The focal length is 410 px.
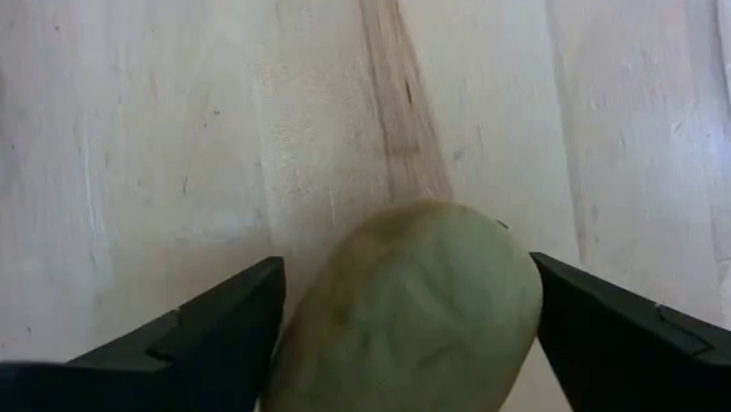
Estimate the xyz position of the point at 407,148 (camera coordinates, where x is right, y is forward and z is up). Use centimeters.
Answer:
(1.2, 11.9, 1.6)

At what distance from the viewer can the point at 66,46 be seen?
0.370 feet

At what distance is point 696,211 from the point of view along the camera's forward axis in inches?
4.90

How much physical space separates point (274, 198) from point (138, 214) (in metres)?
0.037

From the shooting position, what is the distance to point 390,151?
0.388 feet

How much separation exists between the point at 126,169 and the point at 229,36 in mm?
46

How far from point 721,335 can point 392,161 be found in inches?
3.16

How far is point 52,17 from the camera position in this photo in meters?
0.112

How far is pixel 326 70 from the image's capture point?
117 millimetres

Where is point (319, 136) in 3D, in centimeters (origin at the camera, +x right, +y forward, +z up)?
(-1.3, 11.7, 2.0)

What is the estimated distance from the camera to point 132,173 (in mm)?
114

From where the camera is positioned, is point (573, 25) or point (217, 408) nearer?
point (217, 408)

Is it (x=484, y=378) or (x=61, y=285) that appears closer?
(x=484, y=378)

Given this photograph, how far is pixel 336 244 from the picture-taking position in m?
0.117

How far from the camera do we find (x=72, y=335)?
113mm

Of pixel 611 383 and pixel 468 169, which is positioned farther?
pixel 468 169

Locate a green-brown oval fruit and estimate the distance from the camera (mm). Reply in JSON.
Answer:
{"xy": [407, 318], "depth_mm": 88}
